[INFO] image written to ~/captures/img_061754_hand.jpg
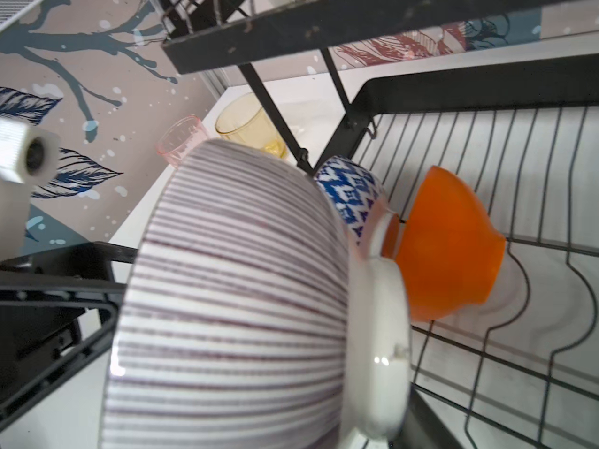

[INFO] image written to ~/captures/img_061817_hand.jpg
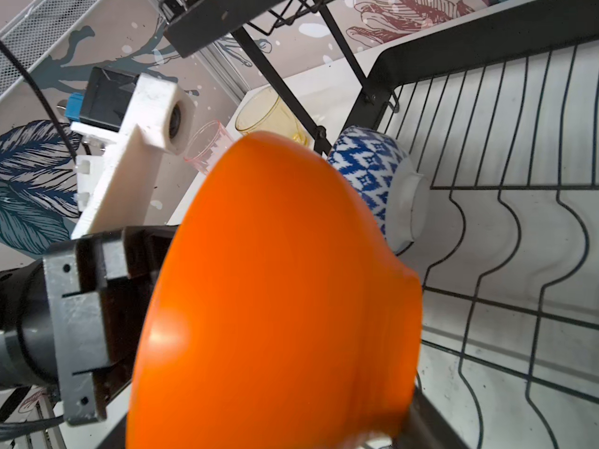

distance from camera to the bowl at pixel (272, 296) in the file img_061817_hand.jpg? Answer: Approx. 6.5 centimetres
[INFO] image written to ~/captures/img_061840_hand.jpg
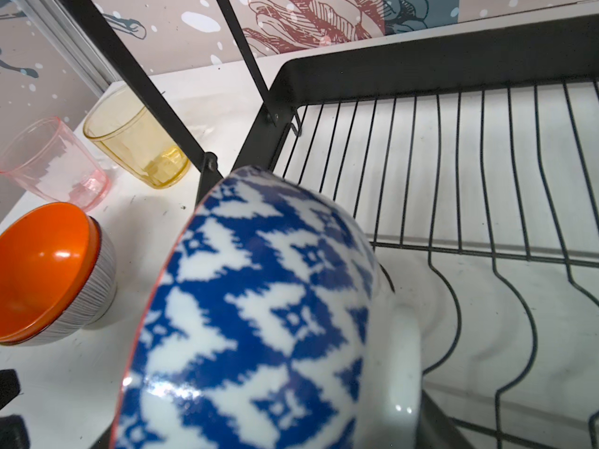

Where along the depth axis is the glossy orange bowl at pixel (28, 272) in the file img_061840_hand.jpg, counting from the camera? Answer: Approx. 27.9 centimetres
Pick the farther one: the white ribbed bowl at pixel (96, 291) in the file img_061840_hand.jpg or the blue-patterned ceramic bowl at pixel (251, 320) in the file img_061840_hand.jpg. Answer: The white ribbed bowl
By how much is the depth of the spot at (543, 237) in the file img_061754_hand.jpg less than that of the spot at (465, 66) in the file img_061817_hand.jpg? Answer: 8.7 centimetres
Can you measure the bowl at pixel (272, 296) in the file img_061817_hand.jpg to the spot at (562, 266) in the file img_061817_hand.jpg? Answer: Approx. 23.2 centimetres
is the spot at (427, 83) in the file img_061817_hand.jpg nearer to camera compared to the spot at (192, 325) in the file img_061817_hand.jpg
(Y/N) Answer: N
